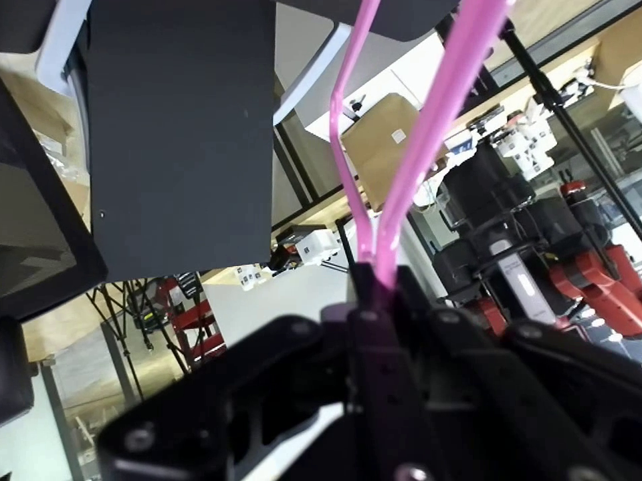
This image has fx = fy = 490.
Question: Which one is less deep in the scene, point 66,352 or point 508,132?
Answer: point 508,132

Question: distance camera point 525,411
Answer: about 9 centimeters

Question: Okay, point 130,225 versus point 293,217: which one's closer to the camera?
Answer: point 130,225

